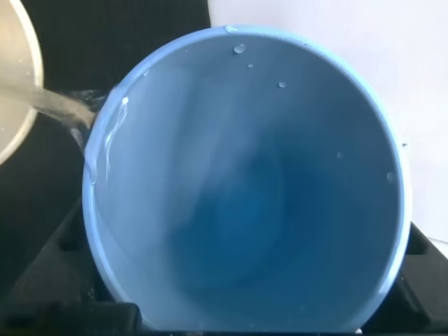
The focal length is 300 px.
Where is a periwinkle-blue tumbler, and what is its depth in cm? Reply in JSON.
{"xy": [247, 177], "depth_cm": 12.0}
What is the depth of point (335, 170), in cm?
9.8
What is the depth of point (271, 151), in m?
0.12
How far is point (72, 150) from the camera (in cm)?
23.3
